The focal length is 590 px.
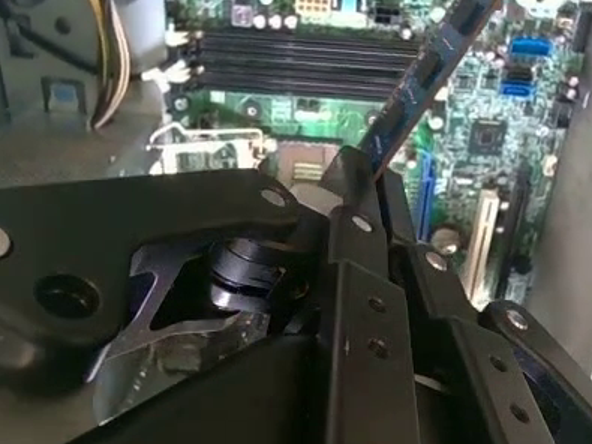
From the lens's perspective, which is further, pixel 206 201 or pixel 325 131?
pixel 325 131

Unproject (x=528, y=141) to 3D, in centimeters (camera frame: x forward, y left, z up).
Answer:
(36.0, -14.6, 5.0)

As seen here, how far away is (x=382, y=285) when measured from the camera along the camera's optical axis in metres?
0.098

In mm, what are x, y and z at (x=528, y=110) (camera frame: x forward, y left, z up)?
(351, -142, 68)

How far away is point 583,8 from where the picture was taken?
31.8cm

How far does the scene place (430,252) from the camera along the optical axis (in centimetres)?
12.6

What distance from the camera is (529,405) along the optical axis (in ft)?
0.272

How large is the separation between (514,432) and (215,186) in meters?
0.063

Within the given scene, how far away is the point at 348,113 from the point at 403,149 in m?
0.043

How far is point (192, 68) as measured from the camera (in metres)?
0.348

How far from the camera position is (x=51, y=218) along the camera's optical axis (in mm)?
81

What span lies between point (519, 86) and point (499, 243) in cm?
10.9

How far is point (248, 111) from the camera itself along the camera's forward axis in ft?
1.211

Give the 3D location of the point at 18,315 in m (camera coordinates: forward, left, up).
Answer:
(0.066, 0.030, -0.010)

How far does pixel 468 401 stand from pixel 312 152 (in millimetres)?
301

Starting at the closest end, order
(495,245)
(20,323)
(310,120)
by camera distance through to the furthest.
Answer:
(20,323), (310,120), (495,245)

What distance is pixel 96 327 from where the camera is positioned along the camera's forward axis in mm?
70

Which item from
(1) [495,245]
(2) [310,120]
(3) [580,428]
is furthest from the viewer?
(1) [495,245]

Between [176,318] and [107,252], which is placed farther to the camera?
[176,318]

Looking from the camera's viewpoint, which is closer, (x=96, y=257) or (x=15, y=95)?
(x=96, y=257)

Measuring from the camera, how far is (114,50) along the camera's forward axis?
359 mm

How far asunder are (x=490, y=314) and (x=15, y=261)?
0.081m

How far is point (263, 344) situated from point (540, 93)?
0.317m
